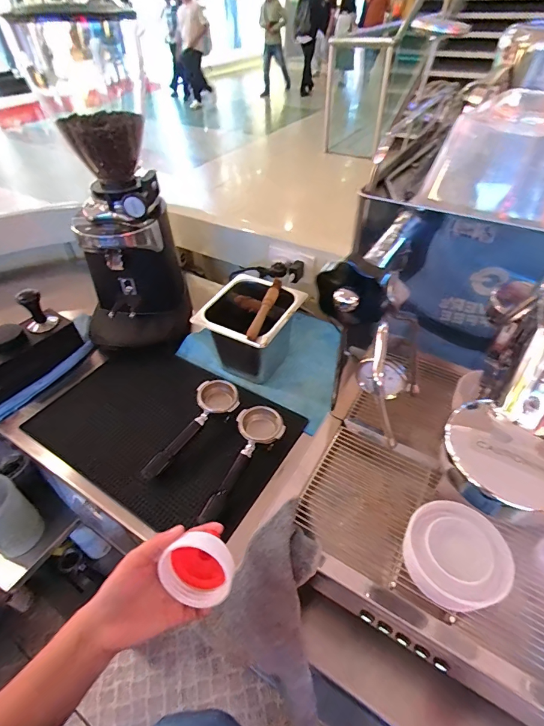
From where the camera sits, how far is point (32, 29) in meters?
1.320

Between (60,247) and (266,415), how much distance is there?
0.859 meters

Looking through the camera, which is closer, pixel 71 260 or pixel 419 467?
pixel 419 467

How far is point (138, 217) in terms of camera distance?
2.266 ft

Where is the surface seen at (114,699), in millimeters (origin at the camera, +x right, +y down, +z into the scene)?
(-445, 949, 1049)

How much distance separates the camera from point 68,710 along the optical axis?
1.071 ft

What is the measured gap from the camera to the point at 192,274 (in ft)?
3.339

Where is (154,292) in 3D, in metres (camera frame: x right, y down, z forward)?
(-0.264, -0.158, 0.835)

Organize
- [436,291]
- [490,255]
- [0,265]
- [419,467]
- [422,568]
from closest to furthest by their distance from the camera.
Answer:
[422,568]
[419,467]
[490,255]
[436,291]
[0,265]

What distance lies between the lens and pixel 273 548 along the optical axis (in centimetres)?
41.3

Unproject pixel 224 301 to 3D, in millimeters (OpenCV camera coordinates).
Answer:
(-92, -119, 717)

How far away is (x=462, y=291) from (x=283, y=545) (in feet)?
1.805

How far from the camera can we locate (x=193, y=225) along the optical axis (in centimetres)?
121.7

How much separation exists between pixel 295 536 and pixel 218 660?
3.267ft

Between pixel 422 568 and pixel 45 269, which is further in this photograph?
pixel 45 269

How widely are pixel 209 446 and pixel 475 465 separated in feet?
1.544

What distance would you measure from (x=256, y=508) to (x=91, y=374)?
1.507ft

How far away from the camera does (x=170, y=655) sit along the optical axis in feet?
3.671

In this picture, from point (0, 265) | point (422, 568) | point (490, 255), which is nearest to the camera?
point (422, 568)

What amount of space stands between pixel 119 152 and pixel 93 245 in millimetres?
193

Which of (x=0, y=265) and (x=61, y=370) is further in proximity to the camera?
(x=0, y=265)

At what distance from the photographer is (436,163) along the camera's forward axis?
31.4cm

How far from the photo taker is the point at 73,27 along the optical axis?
1.626 m
